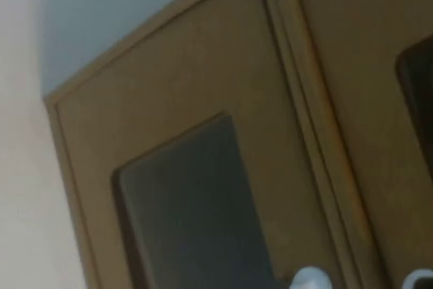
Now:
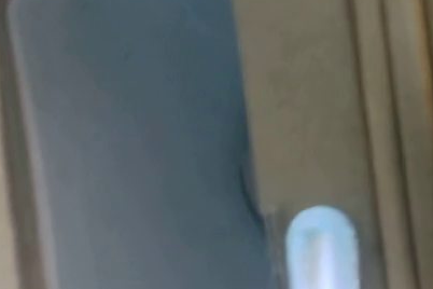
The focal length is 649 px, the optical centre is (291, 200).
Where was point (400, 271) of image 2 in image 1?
out of view
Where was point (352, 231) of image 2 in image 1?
[327, 278]
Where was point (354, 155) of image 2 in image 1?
[320, 237]
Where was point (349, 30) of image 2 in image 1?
[304, 169]
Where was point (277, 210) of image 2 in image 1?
[283, 276]
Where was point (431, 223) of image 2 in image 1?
[368, 269]
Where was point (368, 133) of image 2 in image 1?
[325, 223]
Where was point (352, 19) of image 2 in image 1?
[304, 162]
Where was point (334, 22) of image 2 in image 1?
[295, 165]
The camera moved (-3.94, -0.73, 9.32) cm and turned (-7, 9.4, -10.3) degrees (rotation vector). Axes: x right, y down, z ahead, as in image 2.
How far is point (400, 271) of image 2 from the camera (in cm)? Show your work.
Match in image 1: out of view, so can't triangulate
Depth by eye ≈ 12.9 cm
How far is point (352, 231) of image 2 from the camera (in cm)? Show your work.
Match in image 1: (327, 278)
Lens distortion: small
Corrected for the turn = (327, 278) rotated by (7, -9.4, 10.3) degrees = (213, 194)
Parallax in x = 213 − 352 = -139 px
Pixels from centre = 213 − 291 = -78 px
Depth = (focal length × move right − pixels from centre × move ahead) / parallax = (649 × (-3.94) − (-78) × 9.32) / (-139) = (-2557.06 − (-726.96)) / (-139) = -1830.1 / (-139) = 13.2 cm
